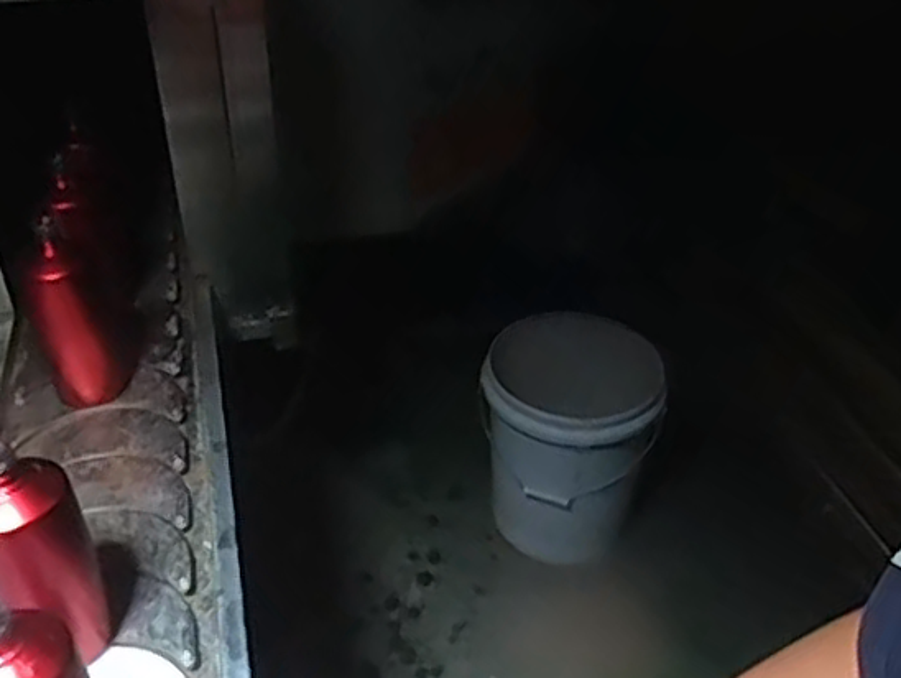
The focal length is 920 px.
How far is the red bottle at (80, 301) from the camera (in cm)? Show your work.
Edges: (43, 217), (111, 400)
Real size ~ 20.5 cm
Apparent size = sqrt((111 - 43)**2 + (400 - 217)**2) = 195 px
Depth = focal length * real size / apparent size = 920 * 20.5 / 195 = 96.7 cm
